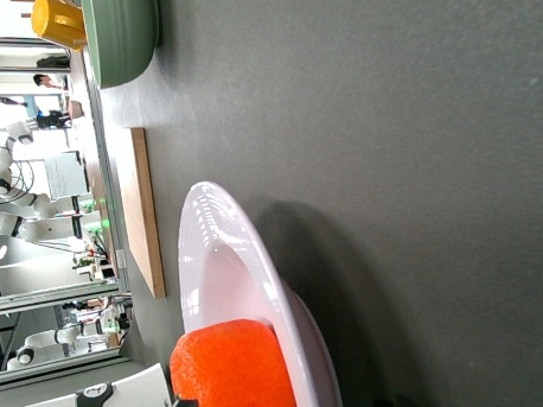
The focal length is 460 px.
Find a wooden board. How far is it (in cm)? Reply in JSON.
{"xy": [129, 144], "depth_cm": 60.7}
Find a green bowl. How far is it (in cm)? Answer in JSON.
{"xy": [119, 7], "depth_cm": 36.3}
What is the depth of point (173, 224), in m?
0.496
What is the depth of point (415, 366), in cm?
14.0
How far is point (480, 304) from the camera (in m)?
0.113
